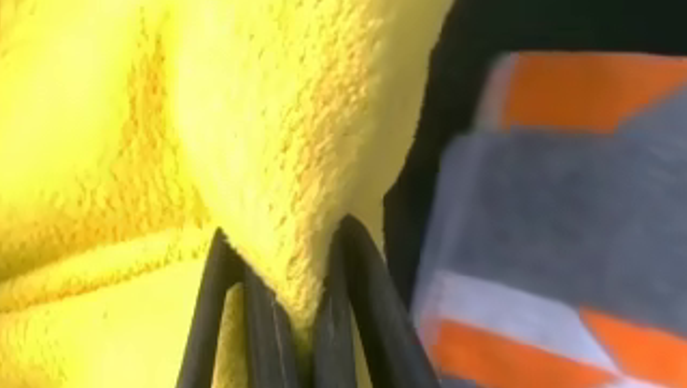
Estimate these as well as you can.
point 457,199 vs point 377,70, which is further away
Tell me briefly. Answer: Point 457,199, I'd say.
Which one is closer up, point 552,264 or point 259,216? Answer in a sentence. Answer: Point 259,216 is nearer the lens.
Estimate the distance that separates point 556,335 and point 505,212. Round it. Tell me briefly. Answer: Looks like 4 cm.
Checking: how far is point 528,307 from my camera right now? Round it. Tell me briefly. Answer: 21 cm or so.
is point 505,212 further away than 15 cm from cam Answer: Yep.
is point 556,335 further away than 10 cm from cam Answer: Yep.
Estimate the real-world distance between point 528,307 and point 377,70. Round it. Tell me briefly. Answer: 12 cm or so.
